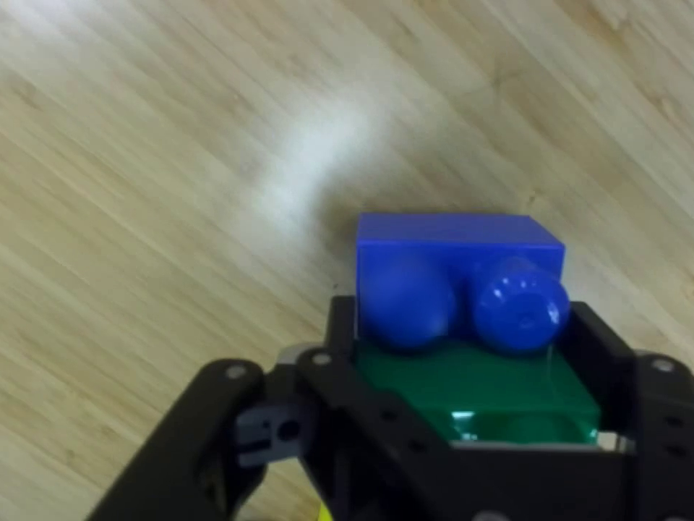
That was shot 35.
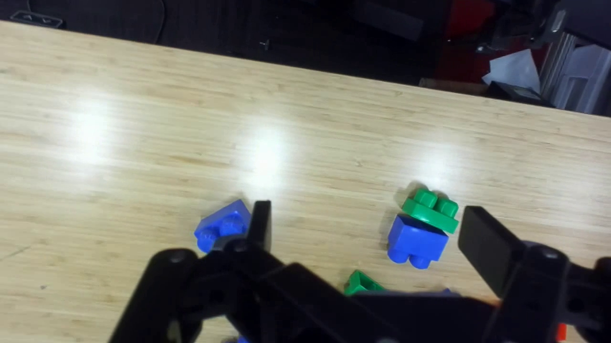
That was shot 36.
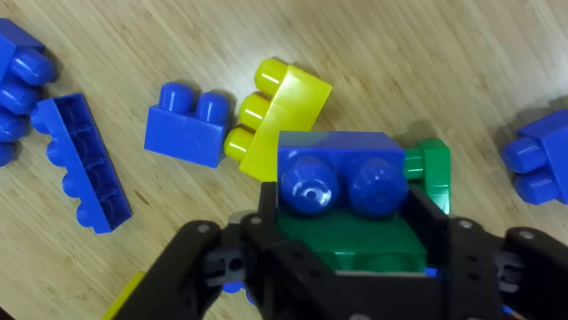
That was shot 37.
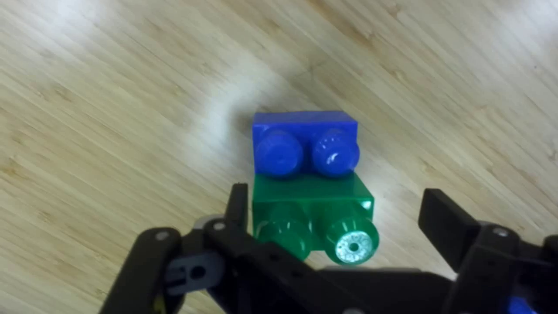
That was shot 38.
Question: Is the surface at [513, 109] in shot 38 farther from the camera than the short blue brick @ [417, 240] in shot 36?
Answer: No

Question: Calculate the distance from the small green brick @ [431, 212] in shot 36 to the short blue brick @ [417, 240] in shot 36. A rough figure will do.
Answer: Roughly 4 cm

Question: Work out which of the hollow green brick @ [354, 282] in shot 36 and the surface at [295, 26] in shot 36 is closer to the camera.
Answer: The hollow green brick @ [354, 282] in shot 36

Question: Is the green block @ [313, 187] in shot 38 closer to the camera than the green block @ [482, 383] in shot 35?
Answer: No

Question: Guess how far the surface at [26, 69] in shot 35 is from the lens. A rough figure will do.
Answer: Roughly 19 cm

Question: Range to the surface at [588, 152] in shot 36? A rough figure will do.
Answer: Roughly 45 cm

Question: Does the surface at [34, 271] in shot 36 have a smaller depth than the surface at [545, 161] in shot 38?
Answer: No

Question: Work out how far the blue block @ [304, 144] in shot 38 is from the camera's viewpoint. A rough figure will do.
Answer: Roughly 18 cm

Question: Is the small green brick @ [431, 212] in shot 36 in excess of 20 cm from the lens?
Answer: Yes

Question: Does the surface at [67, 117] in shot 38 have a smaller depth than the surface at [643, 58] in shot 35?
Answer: No

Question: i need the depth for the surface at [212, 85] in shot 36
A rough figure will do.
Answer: Roughly 41 cm

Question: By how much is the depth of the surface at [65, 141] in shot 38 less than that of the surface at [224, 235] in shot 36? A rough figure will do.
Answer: 18 cm

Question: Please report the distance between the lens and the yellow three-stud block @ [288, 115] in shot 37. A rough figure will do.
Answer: Roughly 25 cm

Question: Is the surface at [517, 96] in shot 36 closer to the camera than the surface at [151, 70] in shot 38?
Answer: No

